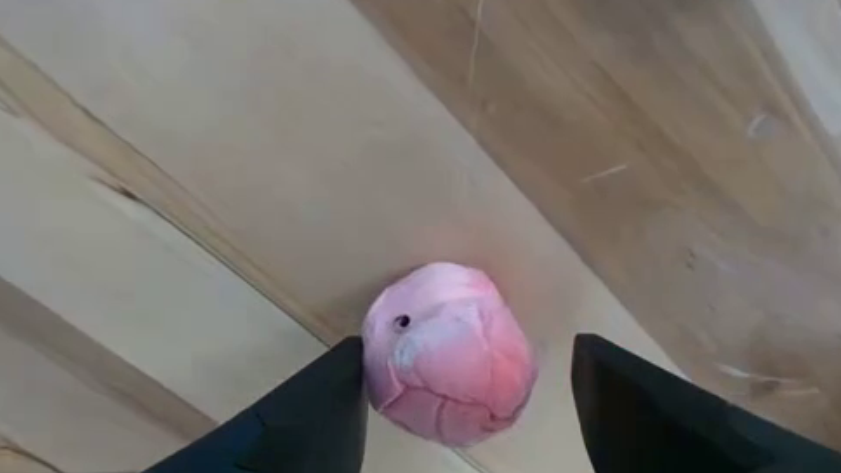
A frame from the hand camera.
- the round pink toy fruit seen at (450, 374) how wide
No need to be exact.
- 1 inch
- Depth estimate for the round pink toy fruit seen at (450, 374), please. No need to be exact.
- 4 inches
